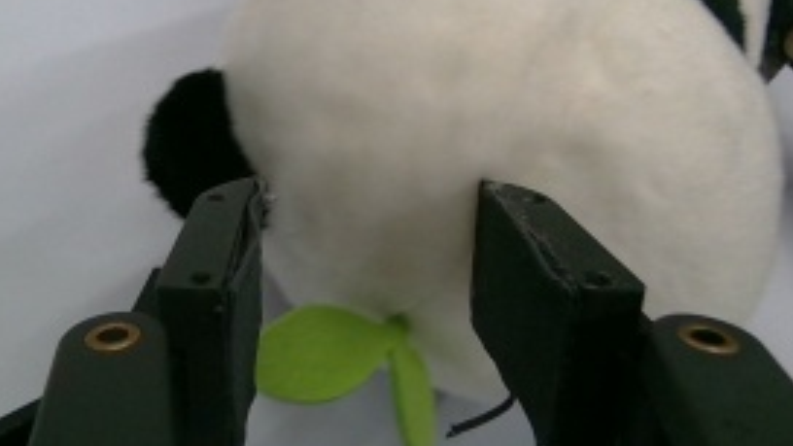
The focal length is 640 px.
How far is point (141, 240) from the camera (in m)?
0.182
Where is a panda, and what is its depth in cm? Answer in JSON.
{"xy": [502, 30], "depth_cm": 12.2}
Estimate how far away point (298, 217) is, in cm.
14.1
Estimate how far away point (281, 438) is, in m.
0.165
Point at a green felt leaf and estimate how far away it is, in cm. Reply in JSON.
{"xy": [325, 348], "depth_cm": 13.3}
